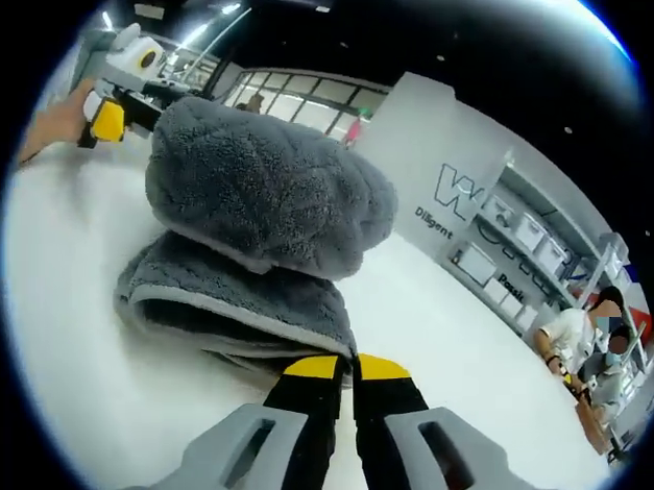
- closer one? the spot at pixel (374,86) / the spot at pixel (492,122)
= spot at pixel (492,122)
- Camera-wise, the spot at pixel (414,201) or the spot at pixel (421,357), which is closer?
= spot at pixel (421,357)
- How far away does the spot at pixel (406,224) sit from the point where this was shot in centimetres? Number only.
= 251
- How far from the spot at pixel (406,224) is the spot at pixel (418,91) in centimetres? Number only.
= 181
